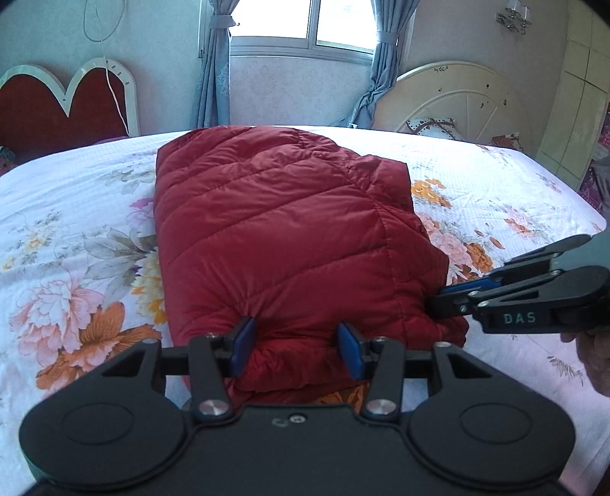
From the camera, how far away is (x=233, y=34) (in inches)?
42.89

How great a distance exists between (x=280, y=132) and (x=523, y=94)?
2.529 metres

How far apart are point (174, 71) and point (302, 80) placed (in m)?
0.663

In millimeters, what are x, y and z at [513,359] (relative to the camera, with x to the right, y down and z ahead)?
(203, 90, 215)

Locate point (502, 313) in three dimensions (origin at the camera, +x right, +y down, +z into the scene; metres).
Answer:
(0.109, 0.026, 0.130)

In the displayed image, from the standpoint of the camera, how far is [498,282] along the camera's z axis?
17.8 cm

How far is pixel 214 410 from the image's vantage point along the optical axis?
0.206 ft

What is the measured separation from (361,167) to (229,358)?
0.656ft

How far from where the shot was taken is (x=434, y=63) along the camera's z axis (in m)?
1.303

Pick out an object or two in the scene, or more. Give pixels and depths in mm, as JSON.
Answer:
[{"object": "white bedspread", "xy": [76, 214], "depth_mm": 309}, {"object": "curtains", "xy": [214, 65], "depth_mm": 1032}, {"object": "puffy red quilted jacket", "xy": [282, 237], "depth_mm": 183}]

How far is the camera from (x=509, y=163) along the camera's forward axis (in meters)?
0.772

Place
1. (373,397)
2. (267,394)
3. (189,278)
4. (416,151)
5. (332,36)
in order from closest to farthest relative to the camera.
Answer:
(373,397) < (267,394) < (189,278) < (416,151) < (332,36)

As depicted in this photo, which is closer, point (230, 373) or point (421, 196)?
point (230, 373)

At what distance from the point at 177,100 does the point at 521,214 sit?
1.500m

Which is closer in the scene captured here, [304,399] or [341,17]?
[304,399]

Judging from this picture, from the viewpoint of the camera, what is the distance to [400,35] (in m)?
1.173

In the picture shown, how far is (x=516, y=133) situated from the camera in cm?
176.9

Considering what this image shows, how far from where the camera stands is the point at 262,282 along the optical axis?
0.549ft
